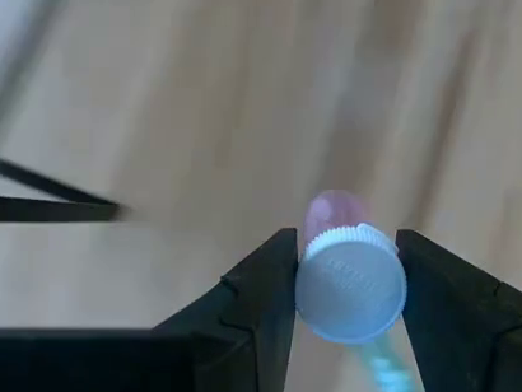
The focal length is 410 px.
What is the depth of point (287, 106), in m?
0.297
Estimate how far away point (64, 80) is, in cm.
28.6
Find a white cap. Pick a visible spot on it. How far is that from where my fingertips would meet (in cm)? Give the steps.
Where the fingertips would meet: pixel (354, 249), depth: about 11.0 cm
White cap: pixel (352, 278), depth: about 8.8 cm
Ahead = object depth - fingertip depth = 8.8 - 11.0 = -2.2 cm
Right of the fingertips: about -0.2 cm
Down from the fingertips: about 0.2 cm
Straight-line distance = sqrt(ahead^2 + right^2 + down^2) = sqrt((-2.2)^2 + (-0.2)^2 + 0.2^2) = 2.2 cm
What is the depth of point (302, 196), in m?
0.294
